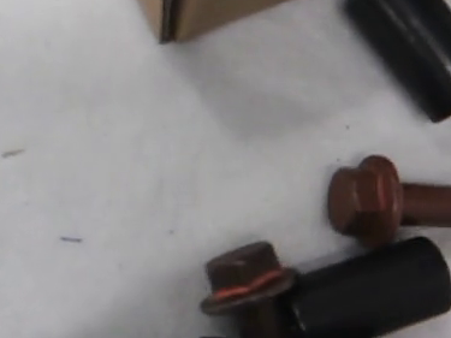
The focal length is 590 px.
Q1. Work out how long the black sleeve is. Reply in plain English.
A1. The longest side of the black sleeve is approximately 3.5 cm.

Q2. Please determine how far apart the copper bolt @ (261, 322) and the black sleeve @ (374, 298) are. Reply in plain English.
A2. The segment joining the copper bolt and the black sleeve has a length of 2.3 cm.

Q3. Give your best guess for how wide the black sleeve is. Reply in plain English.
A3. To grasp the black sleeve, the gripper must open about 1.7 cm.

